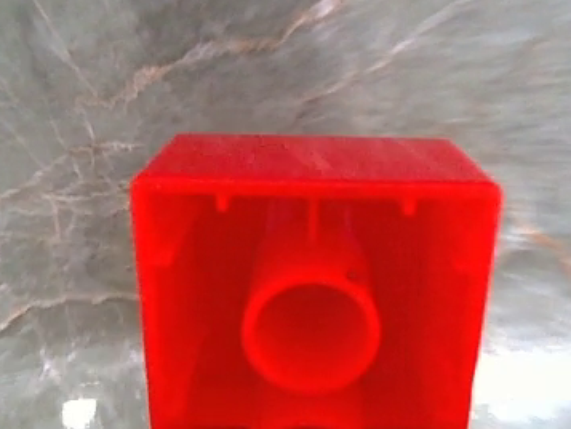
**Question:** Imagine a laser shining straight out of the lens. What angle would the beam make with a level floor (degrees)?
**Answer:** 74°.

